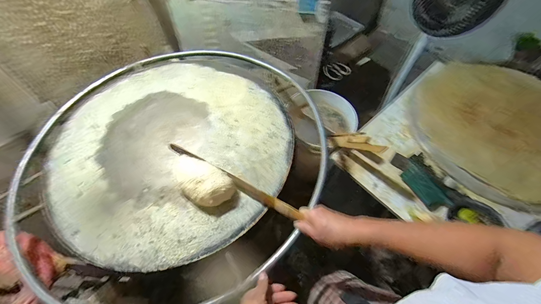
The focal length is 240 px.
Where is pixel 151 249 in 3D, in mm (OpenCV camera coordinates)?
(-251, 205, 506)

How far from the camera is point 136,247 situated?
1.666 feet

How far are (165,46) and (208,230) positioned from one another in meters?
0.74

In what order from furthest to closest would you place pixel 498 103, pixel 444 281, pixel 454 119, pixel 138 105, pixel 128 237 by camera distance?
pixel 498 103 > pixel 454 119 > pixel 138 105 > pixel 128 237 > pixel 444 281

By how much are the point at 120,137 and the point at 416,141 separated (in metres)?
0.95

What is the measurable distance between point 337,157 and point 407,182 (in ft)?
0.77

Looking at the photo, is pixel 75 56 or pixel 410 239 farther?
pixel 75 56

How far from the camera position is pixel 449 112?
0.90m

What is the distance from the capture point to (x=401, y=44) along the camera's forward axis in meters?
2.14

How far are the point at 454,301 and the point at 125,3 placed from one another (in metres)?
1.13

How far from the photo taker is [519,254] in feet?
1.02

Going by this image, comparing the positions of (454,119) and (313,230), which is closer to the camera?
(313,230)

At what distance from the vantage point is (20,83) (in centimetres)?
70.7

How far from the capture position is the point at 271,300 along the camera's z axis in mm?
465

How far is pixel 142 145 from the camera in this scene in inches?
24.86

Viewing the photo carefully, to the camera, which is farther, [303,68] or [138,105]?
[303,68]

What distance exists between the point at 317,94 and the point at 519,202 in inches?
28.82

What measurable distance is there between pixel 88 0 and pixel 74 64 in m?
0.21

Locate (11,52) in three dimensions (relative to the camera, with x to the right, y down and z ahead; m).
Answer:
(-0.751, -0.289, 0.694)

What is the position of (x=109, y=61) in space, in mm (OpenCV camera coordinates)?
(-600, -338, 892)

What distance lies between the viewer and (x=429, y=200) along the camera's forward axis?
73.4 cm

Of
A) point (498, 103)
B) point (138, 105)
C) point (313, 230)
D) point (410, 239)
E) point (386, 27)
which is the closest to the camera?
point (410, 239)

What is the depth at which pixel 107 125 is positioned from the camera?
0.68m
